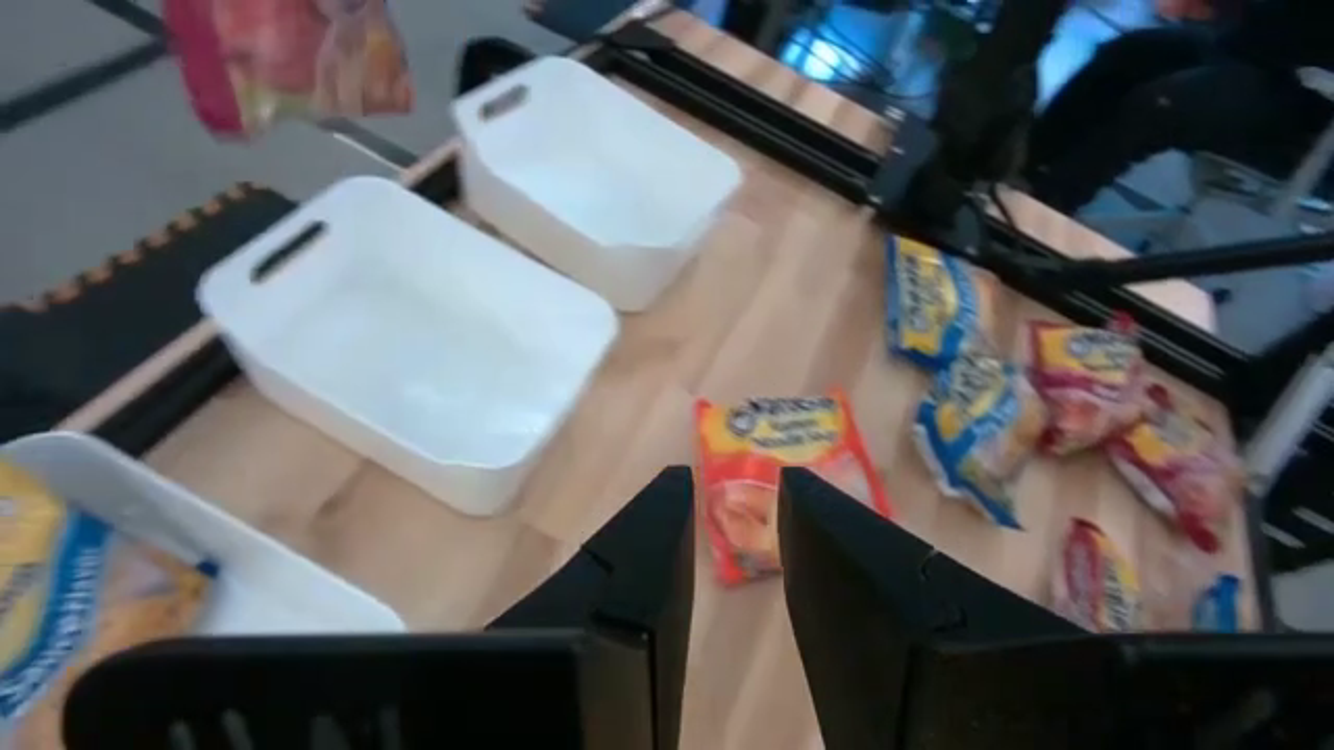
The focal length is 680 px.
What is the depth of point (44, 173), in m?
1.337
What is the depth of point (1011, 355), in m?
0.624
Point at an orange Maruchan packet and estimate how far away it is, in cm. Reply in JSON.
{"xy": [766, 434], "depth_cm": 44.0}
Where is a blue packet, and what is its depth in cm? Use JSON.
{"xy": [939, 319], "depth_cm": 57.9}
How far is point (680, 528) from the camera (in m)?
0.082
